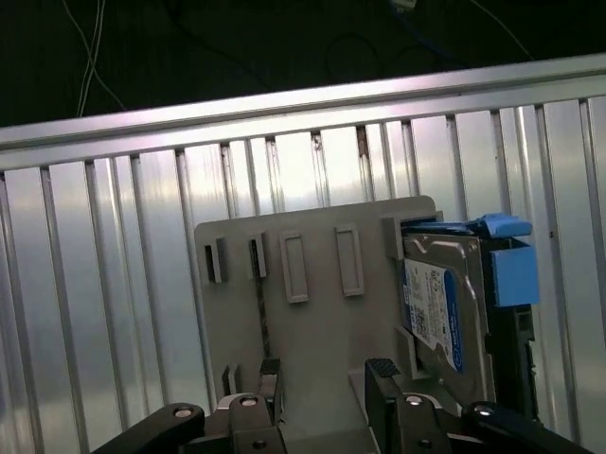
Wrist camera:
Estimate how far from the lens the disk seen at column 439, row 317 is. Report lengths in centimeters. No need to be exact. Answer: 23 cm from the camera.
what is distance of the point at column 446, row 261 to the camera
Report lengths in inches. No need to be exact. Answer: Depth: 8 in.
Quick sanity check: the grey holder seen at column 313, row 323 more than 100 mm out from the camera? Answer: yep
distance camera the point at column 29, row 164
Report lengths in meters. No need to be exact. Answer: Maybe 0.32 m.
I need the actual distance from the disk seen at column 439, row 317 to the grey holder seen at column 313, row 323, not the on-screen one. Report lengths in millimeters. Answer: About 119 mm, straight-line.
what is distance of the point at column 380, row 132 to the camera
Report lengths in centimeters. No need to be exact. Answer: Roughly 33 cm from the viewpoint.
